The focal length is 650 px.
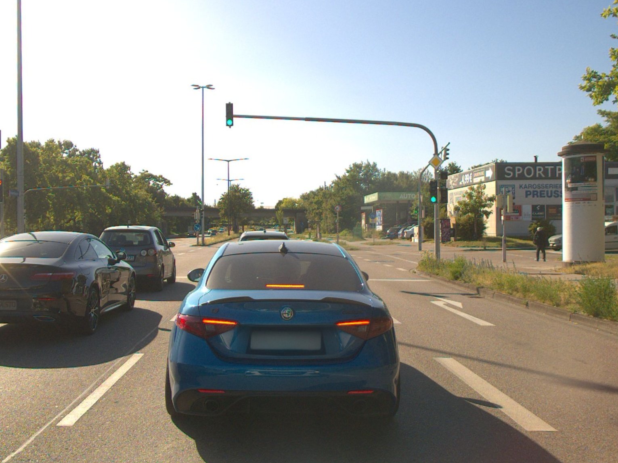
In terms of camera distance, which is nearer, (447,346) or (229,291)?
(229,291)

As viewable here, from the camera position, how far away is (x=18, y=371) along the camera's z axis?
7006 mm

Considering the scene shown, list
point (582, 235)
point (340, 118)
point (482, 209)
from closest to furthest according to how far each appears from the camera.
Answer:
1. point (582, 235)
2. point (340, 118)
3. point (482, 209)

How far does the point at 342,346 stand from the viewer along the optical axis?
4.63 m

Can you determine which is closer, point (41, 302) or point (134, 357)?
point (134, 357)

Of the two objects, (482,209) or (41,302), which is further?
(482,209)

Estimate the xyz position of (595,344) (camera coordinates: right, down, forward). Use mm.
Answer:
(4077, 1533, 9445)

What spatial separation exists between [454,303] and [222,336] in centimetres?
1069

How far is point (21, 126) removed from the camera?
25.1 m

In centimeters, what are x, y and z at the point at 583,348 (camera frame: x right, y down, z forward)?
(375, 153, 908)

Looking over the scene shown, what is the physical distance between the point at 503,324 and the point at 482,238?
4512cm

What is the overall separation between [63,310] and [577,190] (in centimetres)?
1926

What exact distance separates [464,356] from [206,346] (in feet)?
15.2

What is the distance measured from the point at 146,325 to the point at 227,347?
20.1ft

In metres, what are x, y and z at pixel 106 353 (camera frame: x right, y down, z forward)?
(-2.51, 1.45, 8.00)

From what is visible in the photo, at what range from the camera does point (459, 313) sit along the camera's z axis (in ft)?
41.4

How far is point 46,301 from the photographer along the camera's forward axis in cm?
839

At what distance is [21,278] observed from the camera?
8.33 m

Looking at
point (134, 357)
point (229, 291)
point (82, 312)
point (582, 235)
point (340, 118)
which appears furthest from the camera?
point (340, 118)

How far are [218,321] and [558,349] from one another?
20.1 feet

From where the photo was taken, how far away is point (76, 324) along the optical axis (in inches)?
353

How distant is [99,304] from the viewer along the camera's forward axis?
9628mm

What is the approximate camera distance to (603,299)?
11.3 metres
